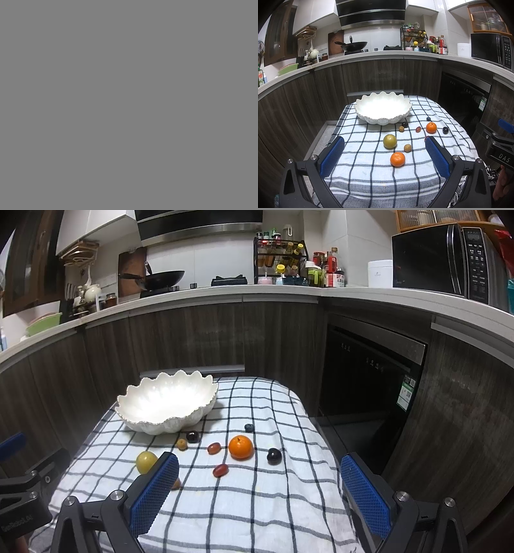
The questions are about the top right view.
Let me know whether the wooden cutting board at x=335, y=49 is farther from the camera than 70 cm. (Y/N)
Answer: Y
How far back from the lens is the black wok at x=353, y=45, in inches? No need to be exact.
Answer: 35 in
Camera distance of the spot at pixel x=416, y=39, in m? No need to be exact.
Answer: 1.02 m
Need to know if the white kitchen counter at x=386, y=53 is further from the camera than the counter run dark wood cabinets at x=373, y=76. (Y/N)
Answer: N
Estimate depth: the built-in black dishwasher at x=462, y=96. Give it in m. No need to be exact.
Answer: 0.57 m
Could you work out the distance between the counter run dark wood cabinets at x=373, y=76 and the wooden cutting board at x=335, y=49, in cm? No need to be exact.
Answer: 90 cm
